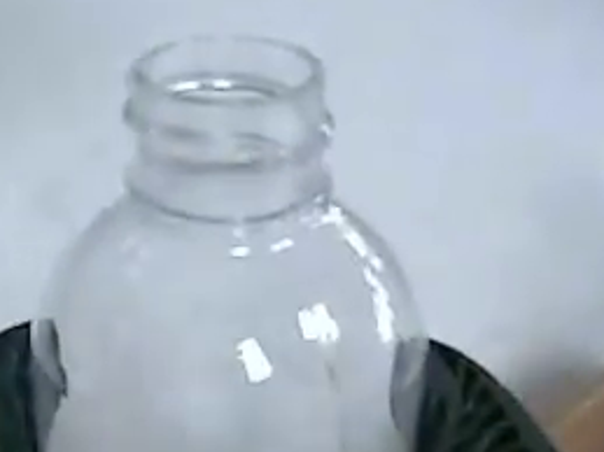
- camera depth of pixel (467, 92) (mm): 403
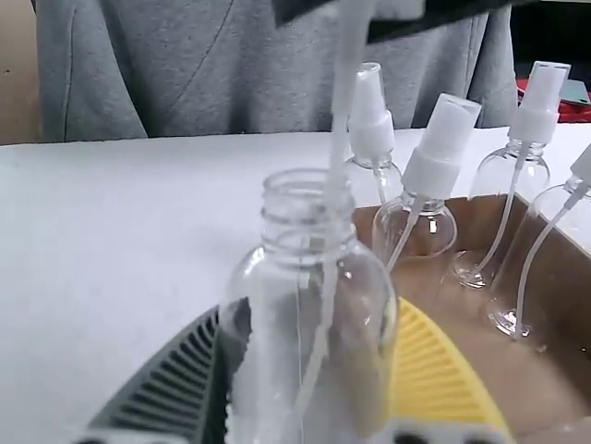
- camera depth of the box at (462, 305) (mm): 292
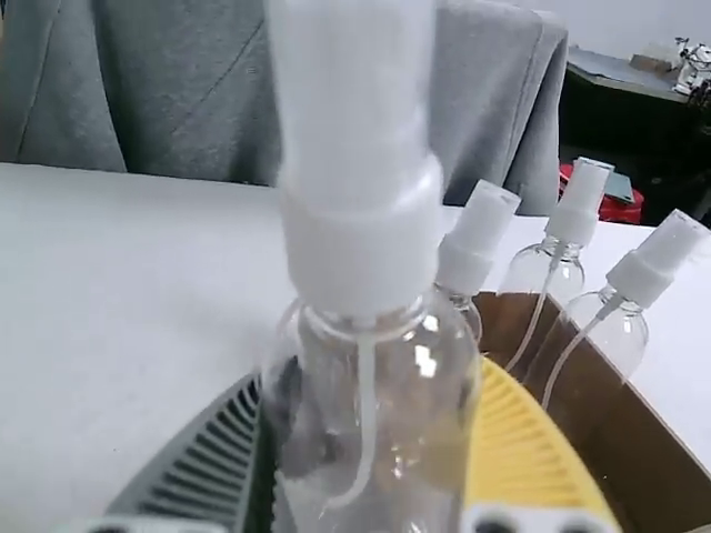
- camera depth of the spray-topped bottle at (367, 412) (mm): 85
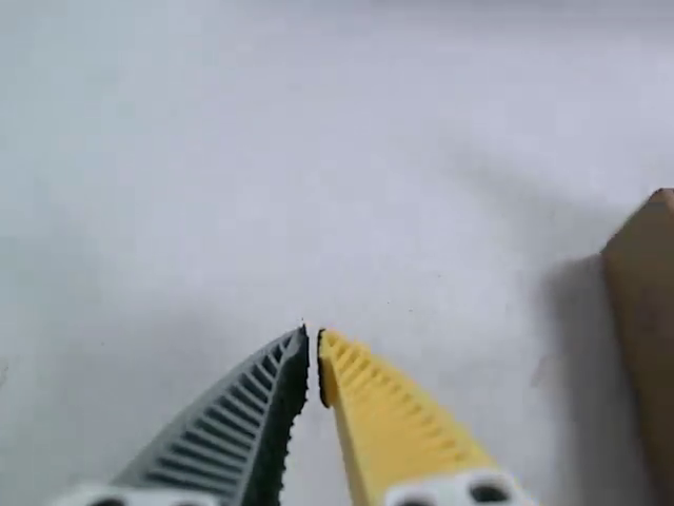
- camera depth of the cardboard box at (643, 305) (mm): 184
